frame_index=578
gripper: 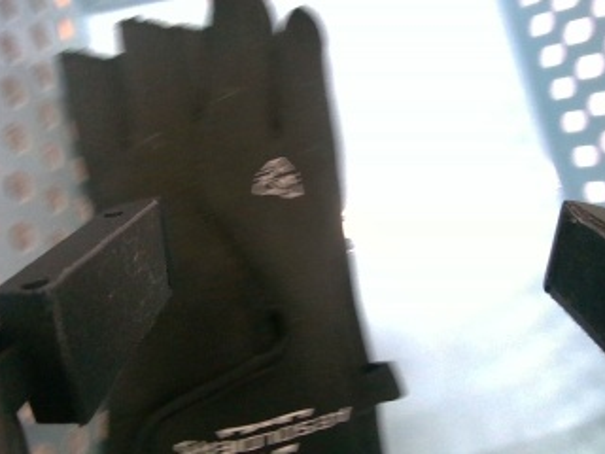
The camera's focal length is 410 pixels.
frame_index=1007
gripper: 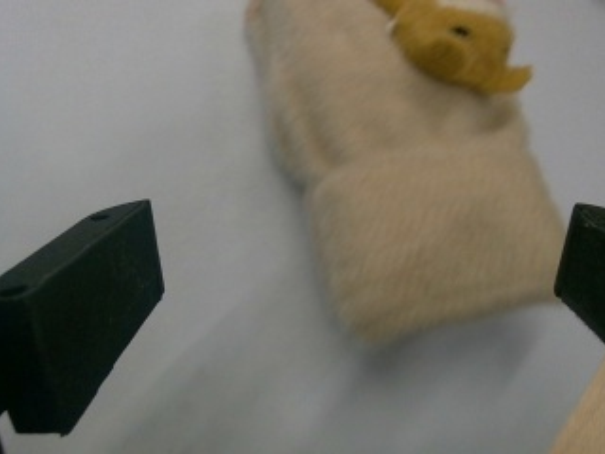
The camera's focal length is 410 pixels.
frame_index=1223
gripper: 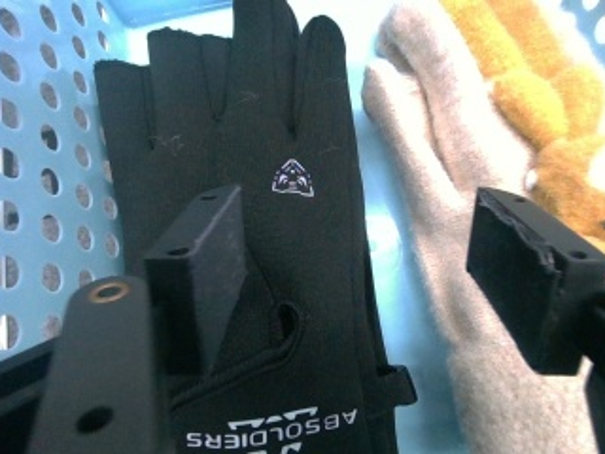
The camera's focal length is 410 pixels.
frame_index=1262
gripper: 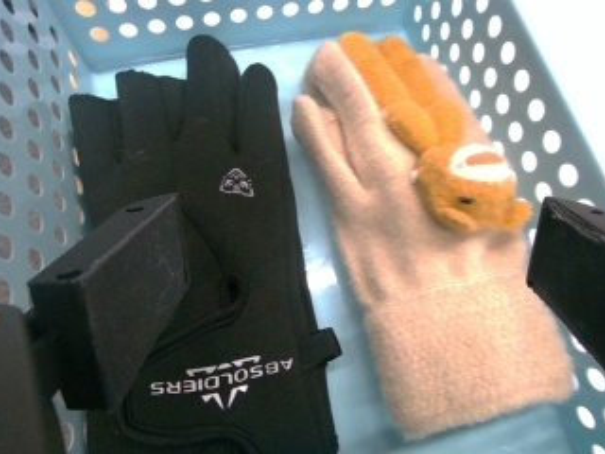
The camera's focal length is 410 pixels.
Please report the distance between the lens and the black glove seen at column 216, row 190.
Approximately 6.9 inches.
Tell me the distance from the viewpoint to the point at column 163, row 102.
Approximately 7.5 inches.
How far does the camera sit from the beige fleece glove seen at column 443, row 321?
Approximately 6.1 inches.
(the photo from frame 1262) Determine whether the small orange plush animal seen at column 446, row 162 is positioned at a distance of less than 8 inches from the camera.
Yes.
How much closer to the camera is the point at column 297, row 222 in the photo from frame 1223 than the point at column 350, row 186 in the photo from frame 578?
1.3 inches.
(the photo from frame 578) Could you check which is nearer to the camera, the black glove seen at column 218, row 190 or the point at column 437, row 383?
The black glove seen at column 218, row 190.
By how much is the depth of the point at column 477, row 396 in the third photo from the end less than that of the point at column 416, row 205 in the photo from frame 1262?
1.2 inches.
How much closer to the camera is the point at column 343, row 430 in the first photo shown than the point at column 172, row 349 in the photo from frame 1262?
0.9 inches.
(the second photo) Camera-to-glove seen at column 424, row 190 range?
Approximately 5.3 inches.
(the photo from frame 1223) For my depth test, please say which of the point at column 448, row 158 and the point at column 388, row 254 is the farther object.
The point at column 388, row 254.
